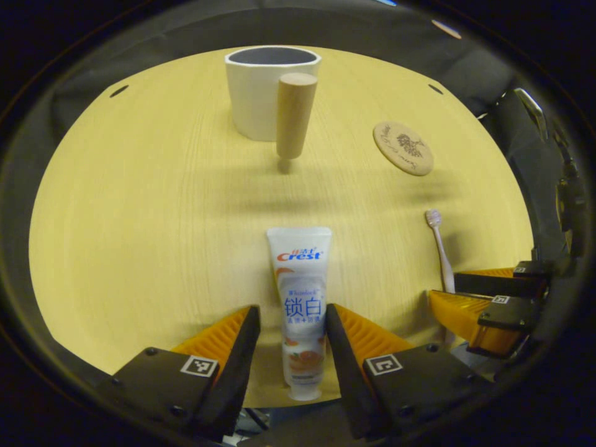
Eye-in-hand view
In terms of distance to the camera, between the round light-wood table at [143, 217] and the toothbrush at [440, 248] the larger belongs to the toothbrush.
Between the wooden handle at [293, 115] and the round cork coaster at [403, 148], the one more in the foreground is the wooden handle.
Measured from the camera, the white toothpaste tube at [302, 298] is 5.0 inches away.
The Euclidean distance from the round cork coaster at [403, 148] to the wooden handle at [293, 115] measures 7.0 inches.
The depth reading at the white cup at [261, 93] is 5.1 inches.
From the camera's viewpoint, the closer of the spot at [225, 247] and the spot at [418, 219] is the spot at [225, 247].
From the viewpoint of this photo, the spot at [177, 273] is 5.8 inches away.
